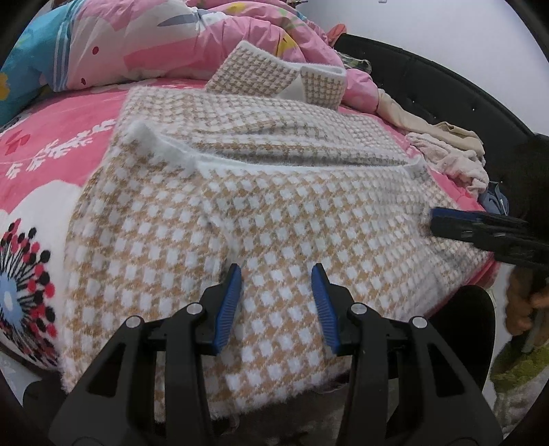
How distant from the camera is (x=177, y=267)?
10.1cm

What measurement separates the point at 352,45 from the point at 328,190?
61.99 inches

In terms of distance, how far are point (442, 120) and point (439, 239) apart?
0.835m

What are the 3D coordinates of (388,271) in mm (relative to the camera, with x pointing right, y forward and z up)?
(86, 141, -40)

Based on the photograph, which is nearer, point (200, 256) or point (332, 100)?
point (200, 256)

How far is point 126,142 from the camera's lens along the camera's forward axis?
11.9cm

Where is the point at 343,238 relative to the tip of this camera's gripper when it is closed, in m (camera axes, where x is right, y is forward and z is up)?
(0.049, 0.014, 0.021)

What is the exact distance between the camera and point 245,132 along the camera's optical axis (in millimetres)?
193

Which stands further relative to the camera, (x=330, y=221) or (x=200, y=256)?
(x=330, y=221)

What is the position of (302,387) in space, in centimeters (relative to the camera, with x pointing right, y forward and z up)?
(1.5, 8.8, -9.3)

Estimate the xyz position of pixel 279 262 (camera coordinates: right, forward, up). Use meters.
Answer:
(0.002, 0.124, -0.026)

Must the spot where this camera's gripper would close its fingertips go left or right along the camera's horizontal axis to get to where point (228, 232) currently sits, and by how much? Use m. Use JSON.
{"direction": "left", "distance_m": 0.027}

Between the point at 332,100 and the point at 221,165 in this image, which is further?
the point at 332,100

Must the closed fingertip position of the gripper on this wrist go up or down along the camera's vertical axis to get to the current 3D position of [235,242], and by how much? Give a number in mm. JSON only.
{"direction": "up", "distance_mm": 21}

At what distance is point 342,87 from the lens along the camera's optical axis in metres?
0.316

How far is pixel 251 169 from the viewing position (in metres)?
0.150

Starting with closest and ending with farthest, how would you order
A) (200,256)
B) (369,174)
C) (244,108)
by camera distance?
(200,256) → (369,174) → (244,108)

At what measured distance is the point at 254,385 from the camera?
0.278 feet

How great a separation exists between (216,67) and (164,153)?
42.0 centimetres

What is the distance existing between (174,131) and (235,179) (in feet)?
0.247

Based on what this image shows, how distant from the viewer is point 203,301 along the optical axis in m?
0.083

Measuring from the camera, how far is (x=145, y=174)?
126 millimetres

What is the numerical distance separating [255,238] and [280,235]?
0.053 feet

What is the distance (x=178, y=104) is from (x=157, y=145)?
89mm

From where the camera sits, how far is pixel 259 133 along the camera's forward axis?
199 millimetres

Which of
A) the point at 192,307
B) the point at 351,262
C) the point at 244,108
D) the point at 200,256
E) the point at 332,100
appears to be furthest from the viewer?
the point at 332,100

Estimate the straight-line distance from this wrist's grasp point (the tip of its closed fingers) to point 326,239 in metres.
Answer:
0.042
